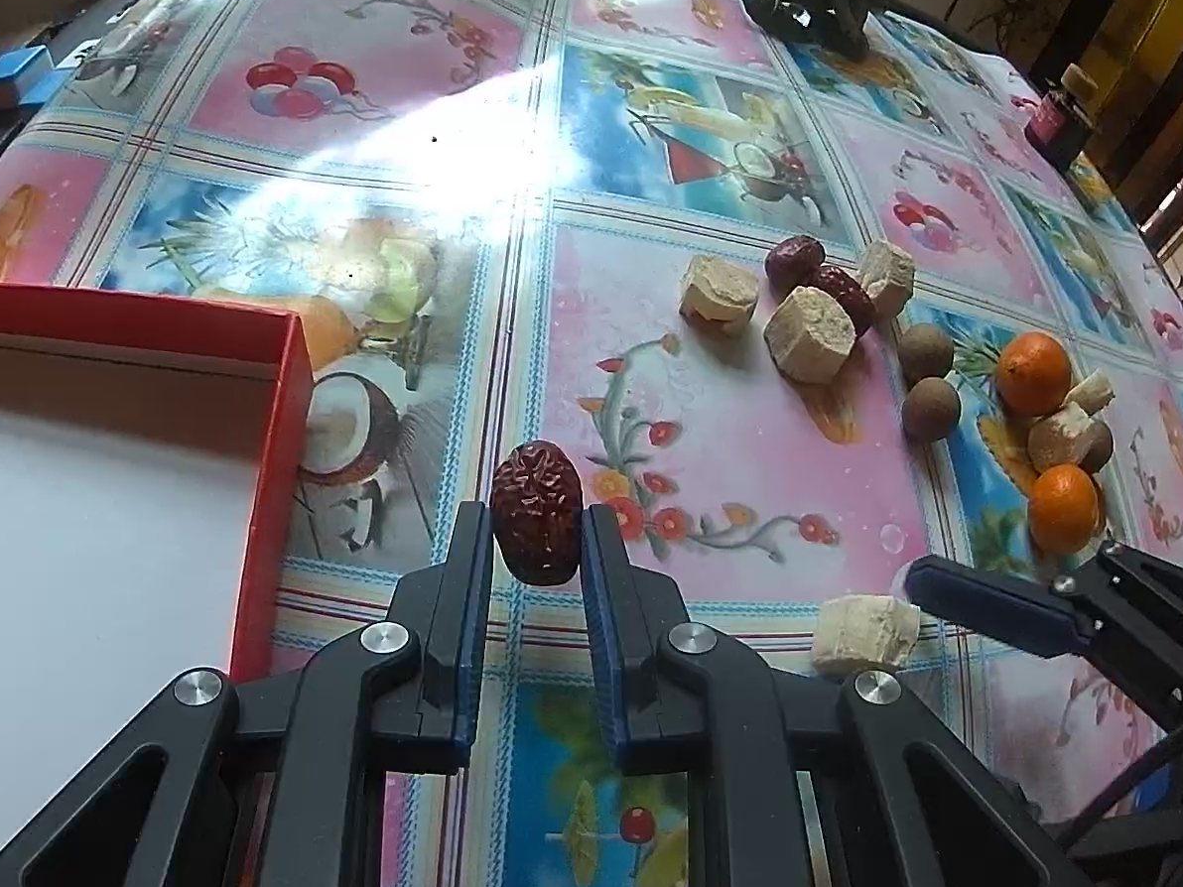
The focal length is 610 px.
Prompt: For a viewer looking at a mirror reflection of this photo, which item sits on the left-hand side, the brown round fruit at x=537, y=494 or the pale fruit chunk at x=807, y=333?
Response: The pale fruit chunk.

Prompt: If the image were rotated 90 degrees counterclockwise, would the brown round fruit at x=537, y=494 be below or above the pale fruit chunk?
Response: Below.

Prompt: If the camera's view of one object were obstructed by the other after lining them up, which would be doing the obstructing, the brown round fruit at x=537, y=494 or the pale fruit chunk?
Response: The brown round fruit.

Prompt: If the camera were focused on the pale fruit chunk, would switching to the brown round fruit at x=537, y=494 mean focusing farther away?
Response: No.

